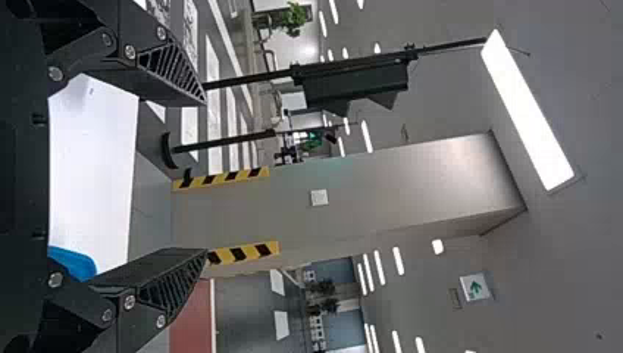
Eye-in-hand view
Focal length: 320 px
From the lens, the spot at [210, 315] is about 117.3 inches away.
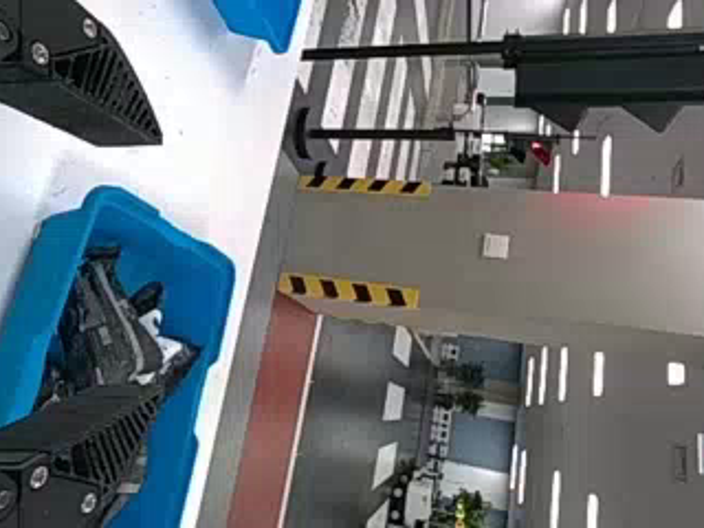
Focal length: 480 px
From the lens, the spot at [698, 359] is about 102.4 inches away.
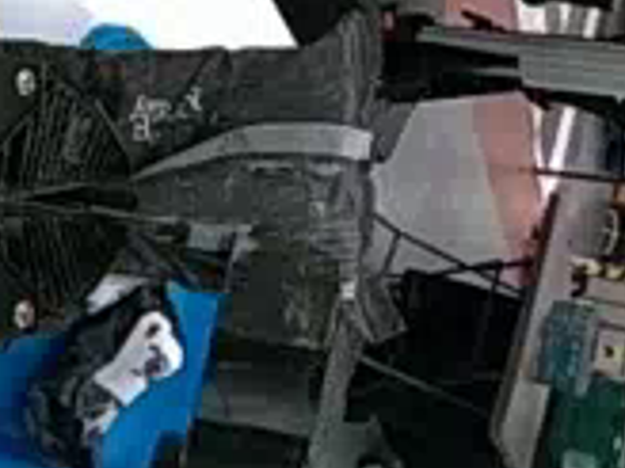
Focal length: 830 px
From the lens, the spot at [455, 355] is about 113.6 inches away.
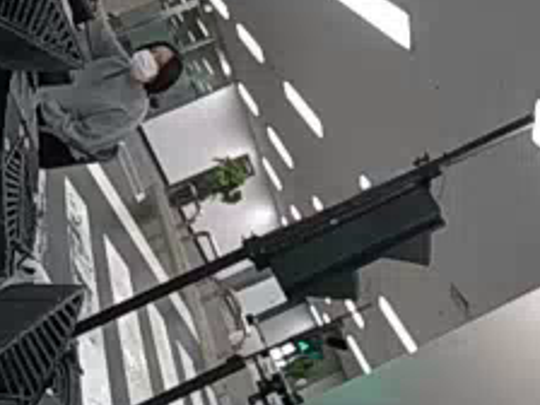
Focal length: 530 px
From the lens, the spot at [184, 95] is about 344.5 inches away.
